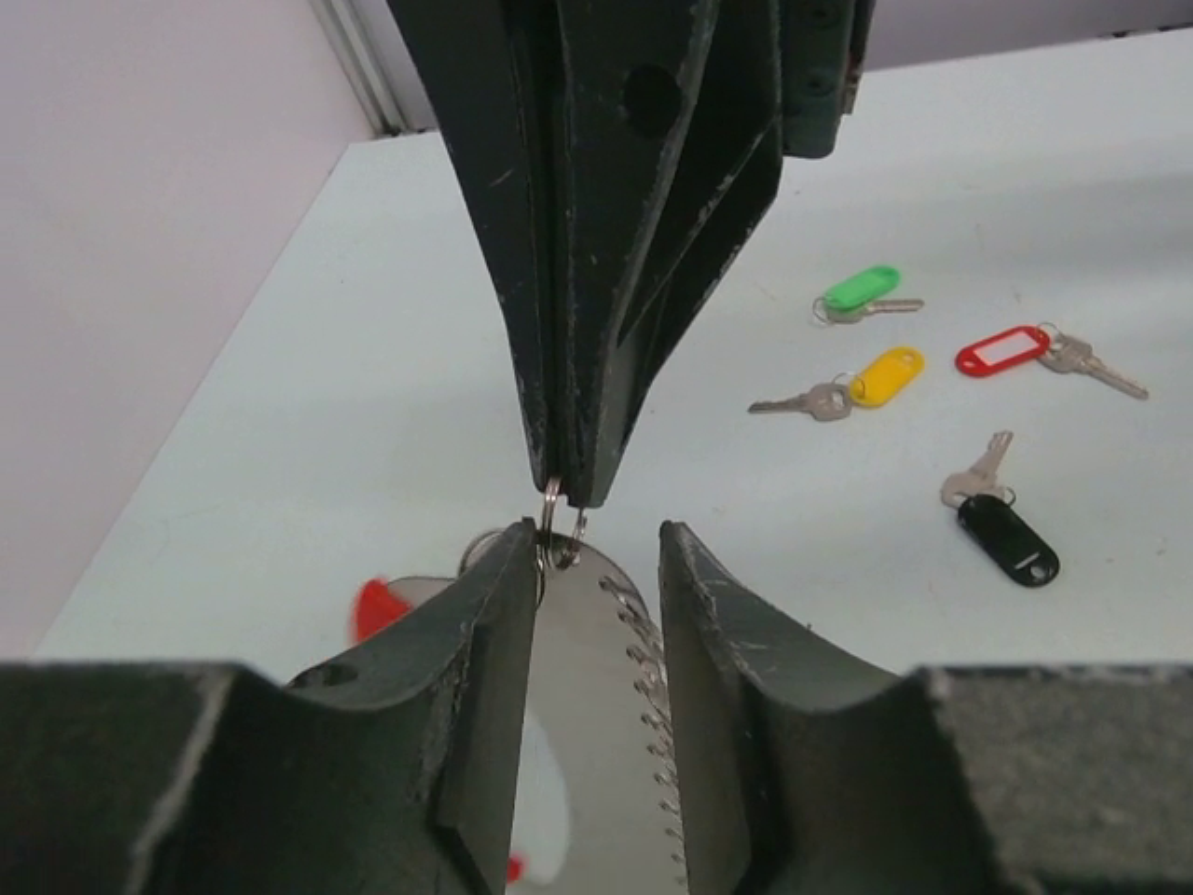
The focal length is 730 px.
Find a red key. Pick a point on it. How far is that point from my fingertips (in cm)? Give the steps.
Where the fingertips would meet: at (593, 539), depth ~ 14.9 cm
Red key: at (1016, 345), depth ~ 38.1 cm
Ahead = object depth - fingertip depth = 38.1 - 14.9 = 23.2 cm
Right of the fingertips ~ 22.0 cm
Down from the fingertips ~ -7.4 cm
Total distance = sqrt(ahead**2 + right**2 + down**2) = sqrt(23.2**2 + 22.0**2 + (-7.4)**2) = 32.8 cm
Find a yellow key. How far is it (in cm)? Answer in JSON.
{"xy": [897, 364], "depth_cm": 39.1}
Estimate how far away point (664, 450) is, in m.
0.396
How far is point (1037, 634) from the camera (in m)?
0.297
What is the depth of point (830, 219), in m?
0.479
